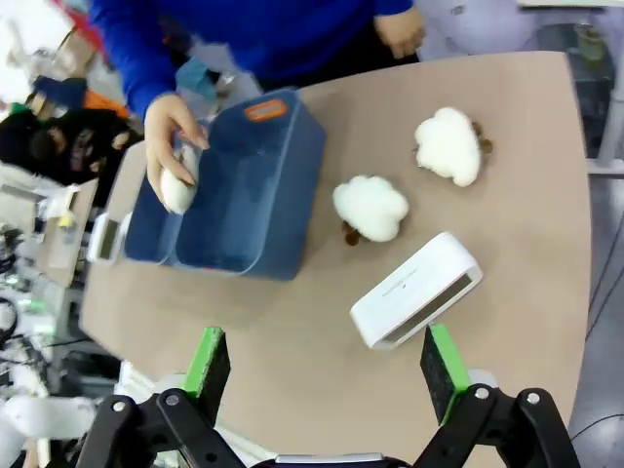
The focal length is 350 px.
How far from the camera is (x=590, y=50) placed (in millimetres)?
663

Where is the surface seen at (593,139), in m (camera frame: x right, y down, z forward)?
(1.015, -0.364, 0.954)

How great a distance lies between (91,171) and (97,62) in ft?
4.480

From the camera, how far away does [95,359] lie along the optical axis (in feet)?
6.678

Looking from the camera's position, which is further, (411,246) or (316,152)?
(316,152)

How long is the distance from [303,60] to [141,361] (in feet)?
2.309

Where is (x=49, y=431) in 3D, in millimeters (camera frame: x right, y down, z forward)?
(-634, 460, 587)

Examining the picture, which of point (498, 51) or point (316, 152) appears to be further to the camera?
point (498, 51)

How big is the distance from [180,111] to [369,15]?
390 mm

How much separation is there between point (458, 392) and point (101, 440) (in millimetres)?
102

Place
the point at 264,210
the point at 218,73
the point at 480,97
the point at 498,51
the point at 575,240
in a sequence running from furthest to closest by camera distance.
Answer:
1. the point at 218,73
2. the point at 498,51
3. the point at 264,210
4. the point at 480,97
5. the point at 575,240

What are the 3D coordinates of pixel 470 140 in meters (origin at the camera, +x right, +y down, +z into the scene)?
(0.185, -0.117, 0.377)

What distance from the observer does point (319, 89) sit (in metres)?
0.591

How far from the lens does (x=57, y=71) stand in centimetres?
234.6

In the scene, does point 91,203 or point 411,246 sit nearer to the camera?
point 411,246

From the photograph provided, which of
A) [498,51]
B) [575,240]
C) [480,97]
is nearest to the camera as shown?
[575,240]

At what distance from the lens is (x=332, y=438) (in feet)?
1.310

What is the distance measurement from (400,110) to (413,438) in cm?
43.6

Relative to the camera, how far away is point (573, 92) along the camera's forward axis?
33.9 cm

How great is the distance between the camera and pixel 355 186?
44.2 cm

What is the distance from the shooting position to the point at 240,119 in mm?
586

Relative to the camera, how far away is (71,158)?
84.61 inches

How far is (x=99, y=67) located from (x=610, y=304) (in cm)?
408.8
